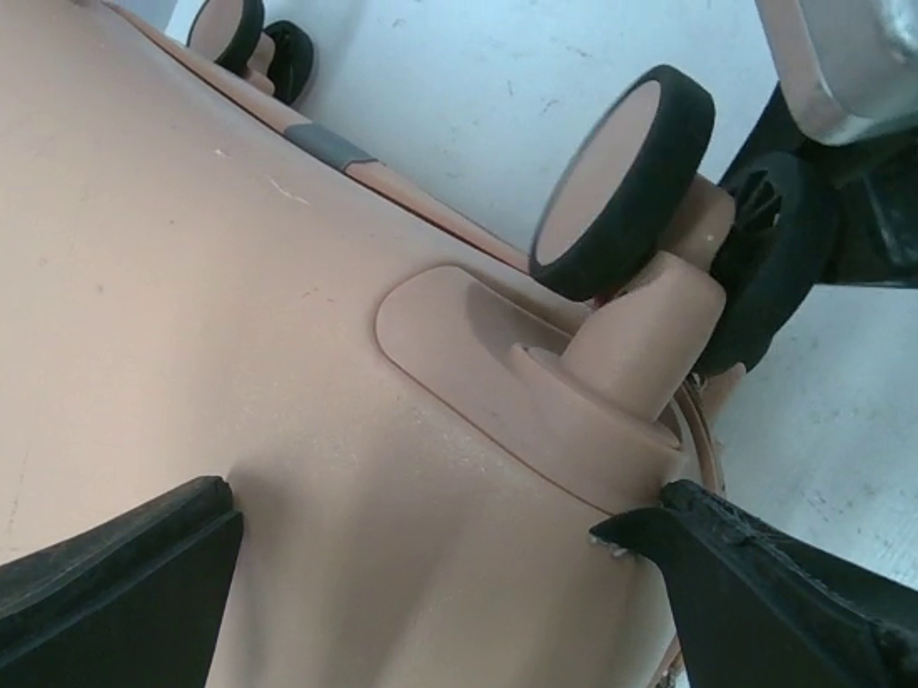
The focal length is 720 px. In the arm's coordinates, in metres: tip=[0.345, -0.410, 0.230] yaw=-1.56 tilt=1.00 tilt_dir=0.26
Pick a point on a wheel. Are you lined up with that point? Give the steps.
Wheel: at (776, 254)
Where the gripper would land if lowered vertically: (445, 491)
Gap right in the image ≈ 0.065 m
Gap up in the image ≈ 0.049 m
Image right, in the arm's axes = (cos(yaw), sin(yaw)) = (cos(-1.56), sin(-1.56)) = (0.011, -1.000)
Image up, in the arm's axes = (-sin(yaw), cos(yaw)) = (1.000, 0.011)
Move = gap right · image right + gap up · image up = 0.065 · (0.011, -1.000) + 0.049 · (1.000, 0.011) = (0.050, -0.064) m
New position = tip + move = (0.345, -0.410) + (0.050, -0.064) = (0.395, -0.474) m
Length of the move = √(0.050² + (-0.064)²) = 0.081 m
Lined up (within 0.02 m)? 0.081 ≥ 0.02, so no
